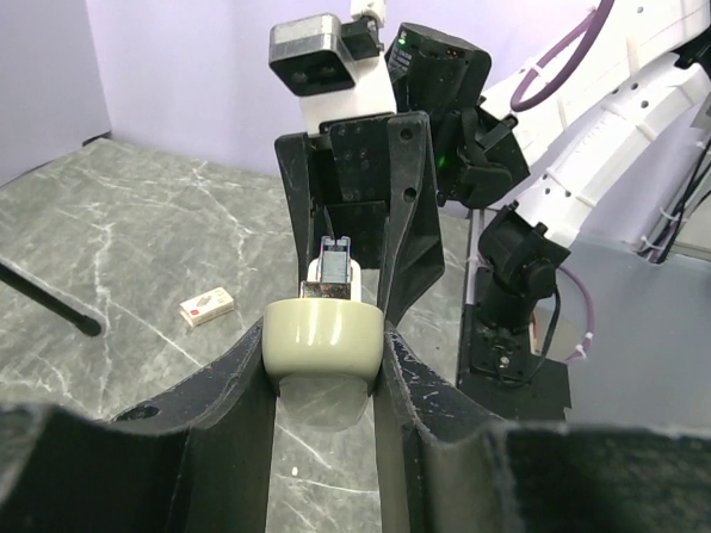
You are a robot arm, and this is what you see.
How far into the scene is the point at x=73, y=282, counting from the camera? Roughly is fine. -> It's about 0.56 metres away.
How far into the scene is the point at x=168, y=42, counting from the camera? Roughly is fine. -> It's about 0.79 metres away.
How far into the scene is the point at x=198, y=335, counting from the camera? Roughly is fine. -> It's about 0.52 metres away.
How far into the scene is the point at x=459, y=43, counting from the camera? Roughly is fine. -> It's about 0.33 metres away.
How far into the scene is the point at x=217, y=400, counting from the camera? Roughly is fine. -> It's about 0.08 metres away.
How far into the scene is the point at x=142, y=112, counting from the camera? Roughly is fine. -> It's about 0.88 metres away.
